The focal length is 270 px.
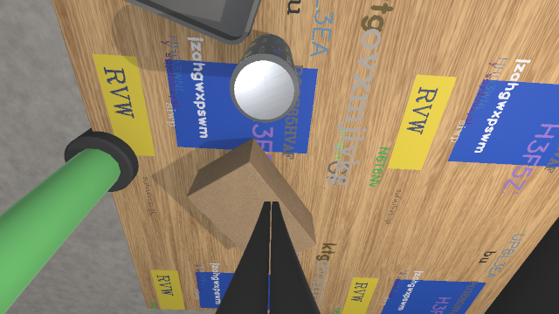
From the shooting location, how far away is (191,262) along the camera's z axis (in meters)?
0.500

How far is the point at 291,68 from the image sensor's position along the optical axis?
0.199 m

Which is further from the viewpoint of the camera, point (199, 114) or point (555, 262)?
point (555, 262)

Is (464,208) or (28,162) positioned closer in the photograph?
(464,208)

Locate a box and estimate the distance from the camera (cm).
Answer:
(244, 194), 34.0 cm

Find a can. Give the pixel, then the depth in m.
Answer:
(265, 80), 0.200 m

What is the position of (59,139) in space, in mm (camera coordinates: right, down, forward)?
(-1092, -85, 1350)

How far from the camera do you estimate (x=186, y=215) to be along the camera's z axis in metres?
0.442

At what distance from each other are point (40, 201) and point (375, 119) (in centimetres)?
38.3

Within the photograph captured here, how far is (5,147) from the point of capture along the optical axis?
137.1cm

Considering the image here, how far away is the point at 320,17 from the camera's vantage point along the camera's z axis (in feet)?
0.978

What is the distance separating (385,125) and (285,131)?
0.135 m

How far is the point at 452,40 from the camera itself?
311 mm

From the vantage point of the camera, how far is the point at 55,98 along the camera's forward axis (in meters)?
1.245

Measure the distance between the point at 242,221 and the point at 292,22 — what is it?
0.251 m

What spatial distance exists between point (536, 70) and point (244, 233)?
418 millimetres

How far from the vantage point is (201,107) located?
0.350 metres

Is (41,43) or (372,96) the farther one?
(41,43)

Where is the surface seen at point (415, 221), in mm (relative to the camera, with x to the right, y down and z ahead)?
(226, 108, 452)
